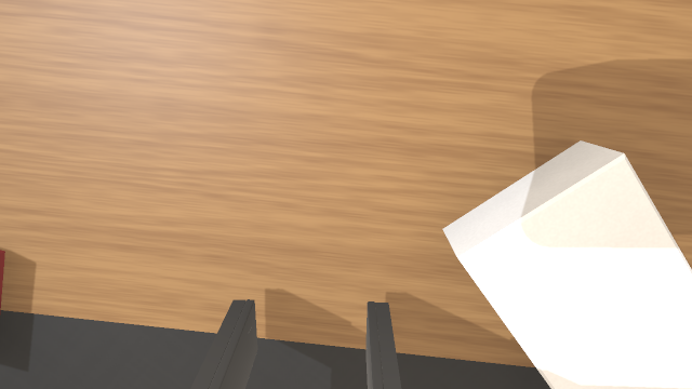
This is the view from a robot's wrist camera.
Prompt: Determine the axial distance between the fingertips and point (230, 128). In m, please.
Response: 0.013 meters

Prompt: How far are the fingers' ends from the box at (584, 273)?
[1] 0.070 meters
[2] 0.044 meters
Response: 1

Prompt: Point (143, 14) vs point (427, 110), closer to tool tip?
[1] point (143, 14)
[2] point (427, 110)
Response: 2

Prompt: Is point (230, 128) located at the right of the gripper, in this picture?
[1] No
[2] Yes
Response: 1

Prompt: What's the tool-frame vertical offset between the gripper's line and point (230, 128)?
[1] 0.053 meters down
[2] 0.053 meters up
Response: 2

